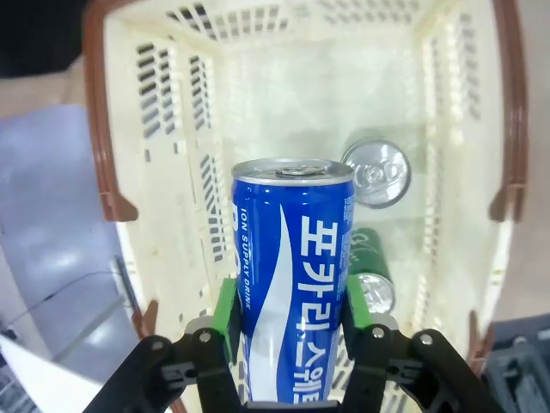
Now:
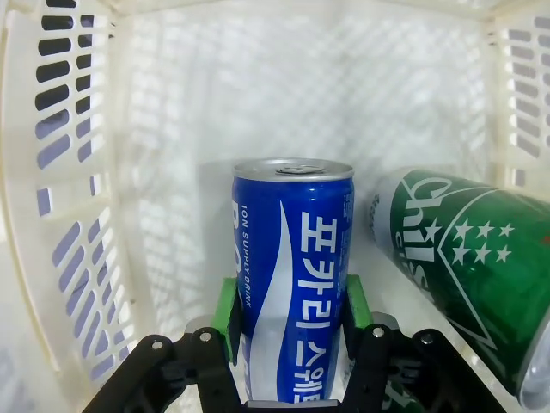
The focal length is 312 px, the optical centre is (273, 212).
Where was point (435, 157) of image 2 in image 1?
[382, 121]
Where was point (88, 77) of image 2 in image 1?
[207, 90]
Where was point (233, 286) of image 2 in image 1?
on the gripper
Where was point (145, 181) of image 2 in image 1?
[236, 137]
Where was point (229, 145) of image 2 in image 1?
[275, 120]
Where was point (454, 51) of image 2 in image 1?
[393, 61]
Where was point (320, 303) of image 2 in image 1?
moved
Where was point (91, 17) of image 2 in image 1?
[205, 62]
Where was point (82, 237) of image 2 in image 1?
[209, 160]
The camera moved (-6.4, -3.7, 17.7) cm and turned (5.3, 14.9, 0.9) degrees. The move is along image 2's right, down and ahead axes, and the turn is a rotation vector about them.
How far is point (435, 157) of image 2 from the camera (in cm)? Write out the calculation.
Same point in image 1: (382, 121)
Lens distortion: too large to triangulate
Depth by eye ≈ 16.4 cm
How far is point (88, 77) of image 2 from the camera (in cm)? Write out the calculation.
Same point in image 1: (207, 90)
Lens distortion: too large to triangulate
Depth by eye ≈ 12.4 cm
